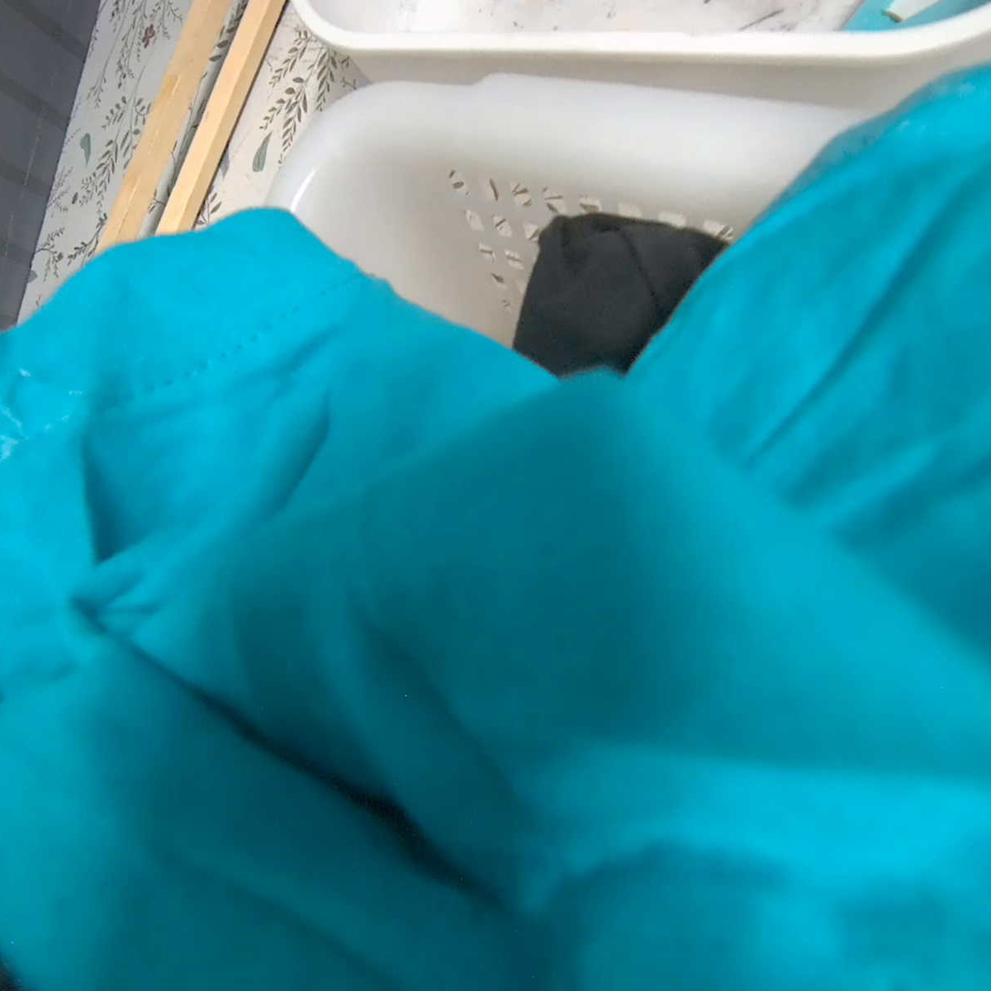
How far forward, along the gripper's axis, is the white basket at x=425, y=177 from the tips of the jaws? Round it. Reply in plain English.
The approach depth from the fingertips to the white basket at x=425, y=177 is about 12 centimeters.
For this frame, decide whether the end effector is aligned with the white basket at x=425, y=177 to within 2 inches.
No
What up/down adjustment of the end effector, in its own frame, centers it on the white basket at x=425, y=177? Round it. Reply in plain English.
The up/down offset of the white basket at x=425, y=177 from the tool axis, in gripper coordinates, is 9 centimeters up.
